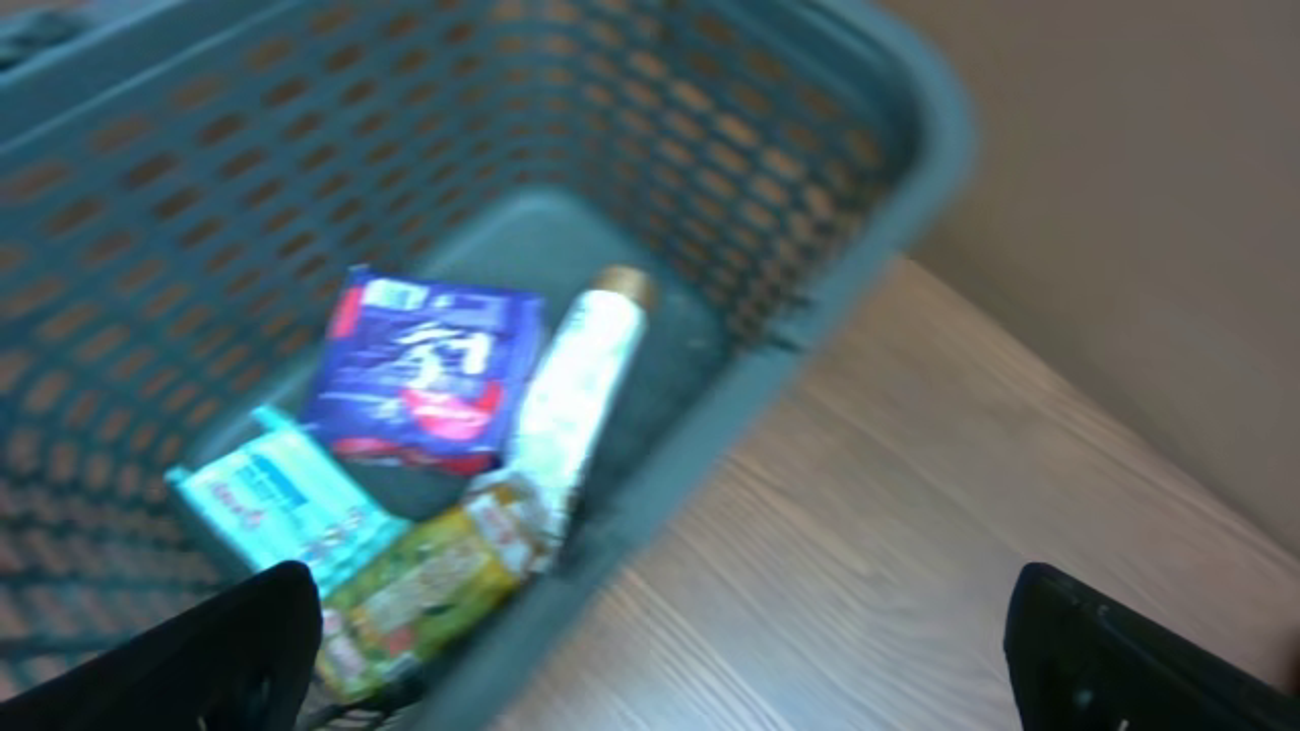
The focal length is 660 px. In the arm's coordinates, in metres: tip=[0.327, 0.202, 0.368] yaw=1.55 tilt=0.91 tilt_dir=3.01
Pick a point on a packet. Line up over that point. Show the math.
Packet: at (435, 344)
Spot straight below the gripper: (564, 660)
Offset right in the picture ~ -0.095 m
Offset up in the picture ~ 0.177 m
Picture right, in the arm's axes = (cos(yaw), sin(yaw)) = (cos(1.55), sin(1.55)) = (0.021, 1.000)
Picture up, in the arm's axes = (-sin(yaw), cos(yaw)) = (-1.000, 0.021)
Move = offset right * picture right + offset up * picture up = -0.095 * (0.021, 1.000) + 0.177 * (-1.000, 0.021) = (-0.179, -0.091) m
Goal = tip + move = (0.327, 0.202) + (-0.179, -0.091) = (0.148, 0.111) m
Distance to move = sqrt((-0.179)**2 + (-0.091)**2) = 0.201 m
Already lined up (within 0.02 m)? 0.201 >= 0.02, so no
